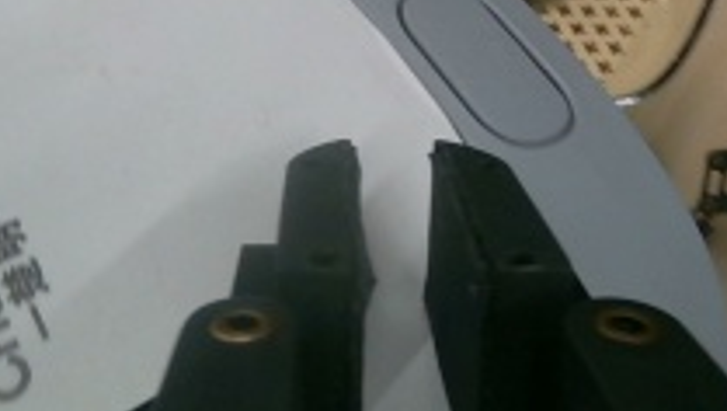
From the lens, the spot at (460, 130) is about 12 cm away.
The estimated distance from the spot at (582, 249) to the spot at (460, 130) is 3 cm.
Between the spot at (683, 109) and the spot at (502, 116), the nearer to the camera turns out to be the spot at (502, 116).
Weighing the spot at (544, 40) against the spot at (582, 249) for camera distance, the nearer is the spot at (582, 249).
